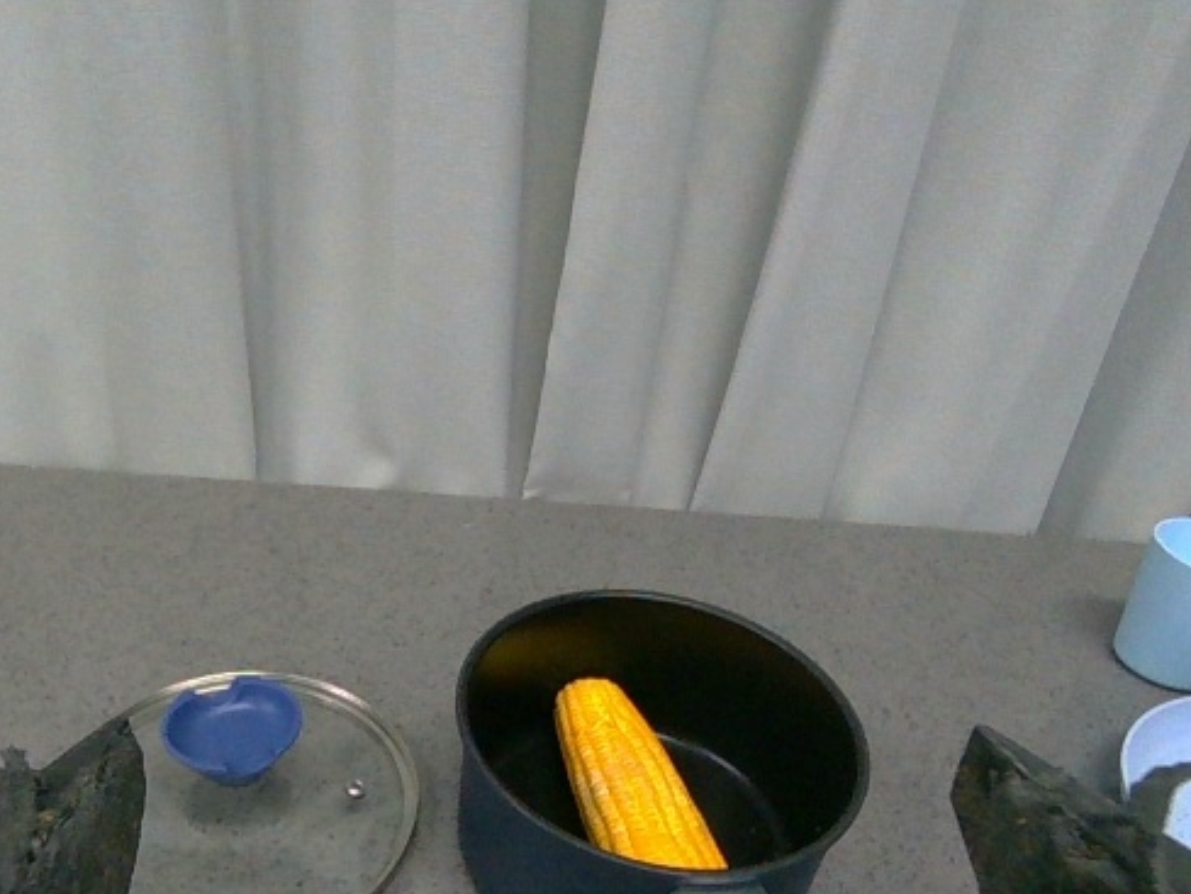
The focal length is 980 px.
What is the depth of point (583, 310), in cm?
62.3
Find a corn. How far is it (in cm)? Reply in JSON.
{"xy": [639, 812], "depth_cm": 38.9}
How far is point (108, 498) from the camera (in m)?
0.688
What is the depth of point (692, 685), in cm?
48.3
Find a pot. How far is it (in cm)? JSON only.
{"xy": [763, 739], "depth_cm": 46.2}
